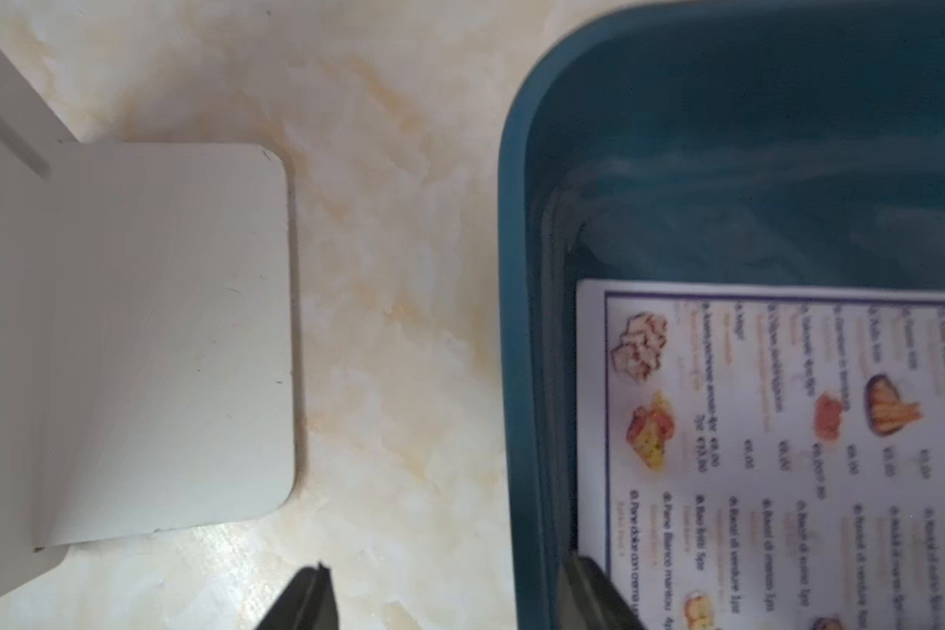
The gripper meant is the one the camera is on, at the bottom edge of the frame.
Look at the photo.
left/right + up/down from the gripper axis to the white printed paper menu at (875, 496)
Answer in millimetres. Go 157 mm right and 54 mm down.
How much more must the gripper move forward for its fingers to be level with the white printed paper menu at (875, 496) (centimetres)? The white printed paper menu at (875, 496): 7.6 cm.
